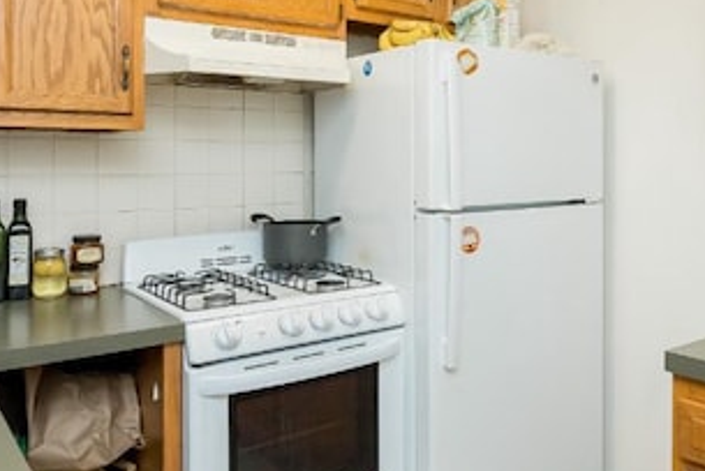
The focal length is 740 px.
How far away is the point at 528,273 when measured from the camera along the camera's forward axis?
2352 millimetres

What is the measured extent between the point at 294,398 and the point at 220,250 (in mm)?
720

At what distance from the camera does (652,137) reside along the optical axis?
7.93 ft

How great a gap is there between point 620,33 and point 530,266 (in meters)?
0.93

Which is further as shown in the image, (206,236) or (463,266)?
(206,236)

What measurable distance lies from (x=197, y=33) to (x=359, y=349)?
3.44 ft

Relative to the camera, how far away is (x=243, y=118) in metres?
2.76

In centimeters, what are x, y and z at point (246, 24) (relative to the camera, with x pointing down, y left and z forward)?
(-68, 33, 240)

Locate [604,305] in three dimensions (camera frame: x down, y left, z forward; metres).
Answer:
(0.26, -0.92, 2.64)

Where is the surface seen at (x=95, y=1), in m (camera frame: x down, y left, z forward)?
(-0.66, 0.70, 2.19)

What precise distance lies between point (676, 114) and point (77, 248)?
1.94 m

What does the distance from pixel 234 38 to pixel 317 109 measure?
1.80ft

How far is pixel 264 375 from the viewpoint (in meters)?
2.07

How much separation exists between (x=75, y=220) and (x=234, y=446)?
93 cm

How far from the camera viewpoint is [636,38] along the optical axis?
2439 mm

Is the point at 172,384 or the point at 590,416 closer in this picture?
the point at 172,384

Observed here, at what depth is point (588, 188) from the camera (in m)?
2.47

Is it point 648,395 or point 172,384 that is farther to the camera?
point 648,395

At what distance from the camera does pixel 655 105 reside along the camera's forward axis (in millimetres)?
2393

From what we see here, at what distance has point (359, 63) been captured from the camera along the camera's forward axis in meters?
2.47

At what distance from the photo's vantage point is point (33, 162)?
2475 millimetres
